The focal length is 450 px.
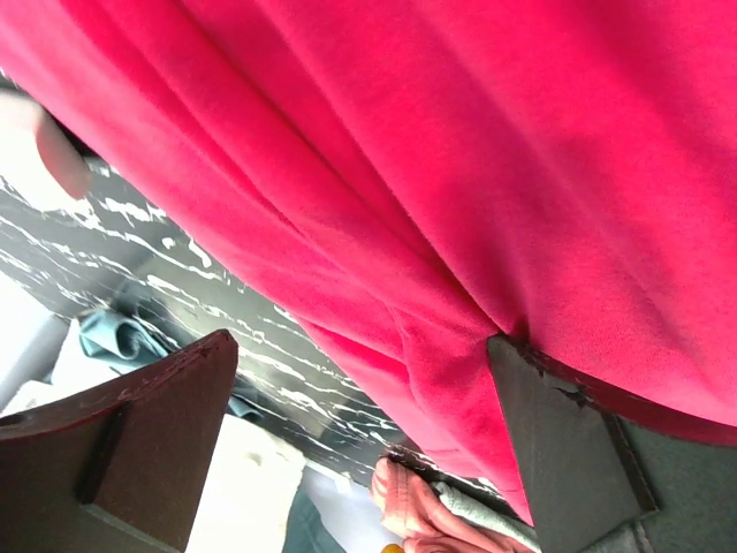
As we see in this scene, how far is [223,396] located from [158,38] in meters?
0.096

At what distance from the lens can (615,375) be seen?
12.4cm

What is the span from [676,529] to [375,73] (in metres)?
0.091

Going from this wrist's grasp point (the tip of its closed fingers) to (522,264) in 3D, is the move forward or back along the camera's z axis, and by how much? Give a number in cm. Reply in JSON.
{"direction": "back", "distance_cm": 3.9}

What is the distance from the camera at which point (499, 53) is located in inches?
3.02

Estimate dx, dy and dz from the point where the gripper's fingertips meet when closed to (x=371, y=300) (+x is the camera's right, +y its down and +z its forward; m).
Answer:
(0.002, -0.013, -0.007)

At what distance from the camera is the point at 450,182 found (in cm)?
10.1

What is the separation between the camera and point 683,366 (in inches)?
4.46

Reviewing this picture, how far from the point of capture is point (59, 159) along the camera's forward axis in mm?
159

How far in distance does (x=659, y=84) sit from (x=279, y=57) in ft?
0.237

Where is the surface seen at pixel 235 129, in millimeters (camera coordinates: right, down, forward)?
(-32, -36, 107)

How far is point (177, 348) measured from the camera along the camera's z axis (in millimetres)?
392

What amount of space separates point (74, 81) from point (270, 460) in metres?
0.383

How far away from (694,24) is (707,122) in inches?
0.67

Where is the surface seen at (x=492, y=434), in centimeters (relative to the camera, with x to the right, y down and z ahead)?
(4.5, 5.7, 16.6)

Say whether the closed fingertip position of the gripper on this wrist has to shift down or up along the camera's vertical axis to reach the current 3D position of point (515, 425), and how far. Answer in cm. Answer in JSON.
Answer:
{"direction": "down", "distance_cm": 2.2}

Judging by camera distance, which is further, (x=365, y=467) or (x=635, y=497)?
(x=365, y=467)

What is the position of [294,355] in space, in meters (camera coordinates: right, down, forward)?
(-0.044, 0.043, 0.261)

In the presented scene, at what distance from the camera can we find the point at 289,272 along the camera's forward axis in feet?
0.478

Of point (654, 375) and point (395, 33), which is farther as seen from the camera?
point (654, 375)

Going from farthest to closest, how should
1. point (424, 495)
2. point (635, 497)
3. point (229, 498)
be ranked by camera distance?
point (229, 498) > point (424, 495) > point (635, 497)

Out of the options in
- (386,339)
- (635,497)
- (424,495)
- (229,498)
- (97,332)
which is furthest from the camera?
(229,498)

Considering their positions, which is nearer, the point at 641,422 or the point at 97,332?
the point at 641,422

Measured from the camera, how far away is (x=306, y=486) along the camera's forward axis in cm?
55.9

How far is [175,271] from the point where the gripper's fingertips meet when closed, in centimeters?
14.1

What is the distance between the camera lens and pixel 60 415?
0.073 m
